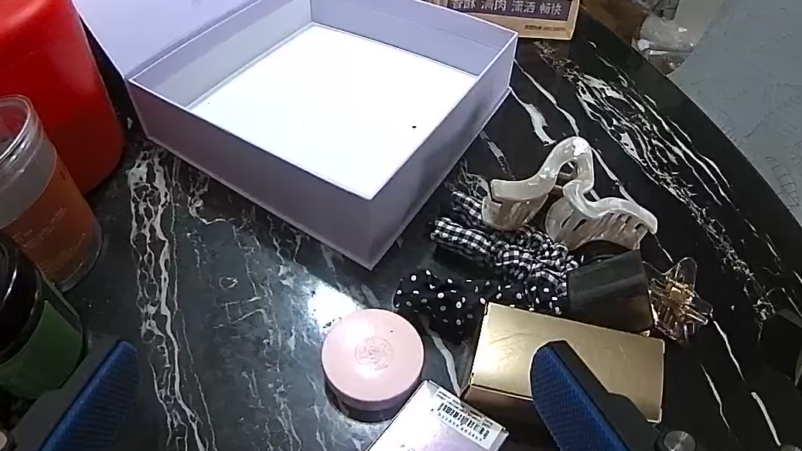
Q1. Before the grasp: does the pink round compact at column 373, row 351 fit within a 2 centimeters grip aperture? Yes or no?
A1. no

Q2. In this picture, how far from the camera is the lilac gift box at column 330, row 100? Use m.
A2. 0.384

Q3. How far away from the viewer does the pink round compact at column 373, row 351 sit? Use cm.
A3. 22.3

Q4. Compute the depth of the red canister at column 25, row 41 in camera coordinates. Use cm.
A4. 23.7

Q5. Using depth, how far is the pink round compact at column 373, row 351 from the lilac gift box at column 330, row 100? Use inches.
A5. 8.9

